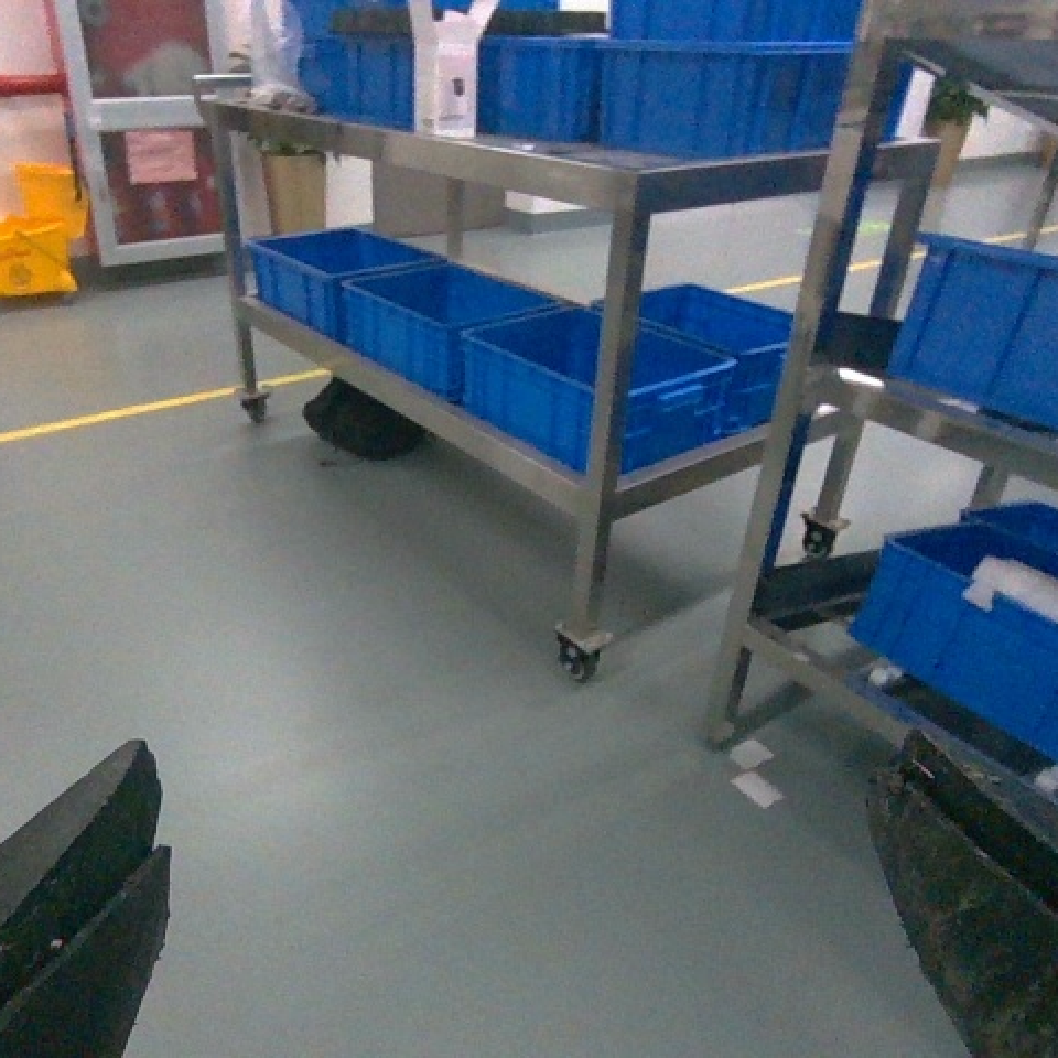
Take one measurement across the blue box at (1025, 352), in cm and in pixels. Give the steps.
True size ≈ 17.1 cm
Edges: (1009, 416), (1051, 258)
Apparent size = √((1051 − 1009)² + (416 − 258)²) = 163 px
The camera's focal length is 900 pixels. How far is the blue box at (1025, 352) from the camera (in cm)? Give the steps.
Depth = focal length × true size ÷ apparent size = 900 × 17.1 ÷ 163 = 94.4 cm
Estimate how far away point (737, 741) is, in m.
1.516
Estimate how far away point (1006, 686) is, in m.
1.163
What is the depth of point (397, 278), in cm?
215.5
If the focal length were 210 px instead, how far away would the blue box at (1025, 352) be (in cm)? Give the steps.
Depth = focal length × true size ÷ apparent size = 210 × 17.1 ÷ 163 = 22.0 cm
